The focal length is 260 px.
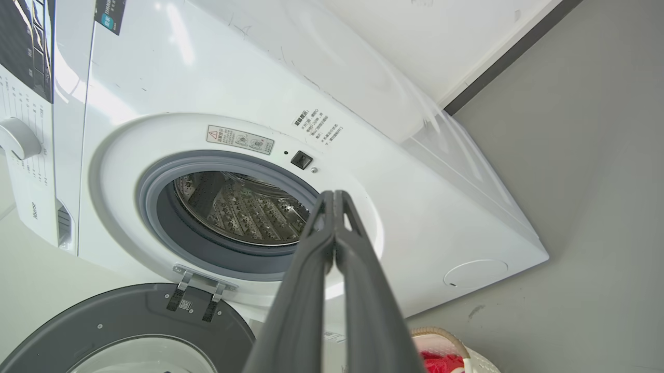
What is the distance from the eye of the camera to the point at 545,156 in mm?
553

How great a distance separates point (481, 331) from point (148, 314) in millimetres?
657

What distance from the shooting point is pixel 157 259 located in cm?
52.7

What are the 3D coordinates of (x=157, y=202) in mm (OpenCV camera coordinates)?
(-288, 32, 421)

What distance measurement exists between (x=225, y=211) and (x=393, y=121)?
58.8 cm

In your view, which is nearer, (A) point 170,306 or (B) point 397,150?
(B) point 397,150

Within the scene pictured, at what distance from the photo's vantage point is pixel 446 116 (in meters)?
0.73

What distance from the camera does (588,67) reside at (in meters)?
0.55

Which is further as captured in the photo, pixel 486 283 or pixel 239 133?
pixel 486 283

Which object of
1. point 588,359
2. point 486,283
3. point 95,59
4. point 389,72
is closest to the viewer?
point 95,59

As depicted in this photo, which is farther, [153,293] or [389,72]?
[389,72]

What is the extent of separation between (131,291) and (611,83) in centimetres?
105.7

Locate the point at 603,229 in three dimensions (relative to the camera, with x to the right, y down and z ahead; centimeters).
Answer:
(46.3, 7.8, 40.9)

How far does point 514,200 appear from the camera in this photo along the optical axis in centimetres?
57.1

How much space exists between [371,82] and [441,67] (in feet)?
1.72

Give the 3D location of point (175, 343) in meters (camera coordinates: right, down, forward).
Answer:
(-0.304, 0.315, 0.485)

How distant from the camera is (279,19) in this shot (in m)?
0.32

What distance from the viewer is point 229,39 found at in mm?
228

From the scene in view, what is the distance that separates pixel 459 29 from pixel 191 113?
77.5 centimetres

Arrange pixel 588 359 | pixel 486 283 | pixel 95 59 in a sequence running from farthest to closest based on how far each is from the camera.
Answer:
1. pixel 486 283
2. pixel 588 359
3. pixel 95 59

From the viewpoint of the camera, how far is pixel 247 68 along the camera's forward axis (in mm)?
244

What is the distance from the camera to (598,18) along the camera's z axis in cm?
57.6

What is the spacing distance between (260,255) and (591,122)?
2.525 ft
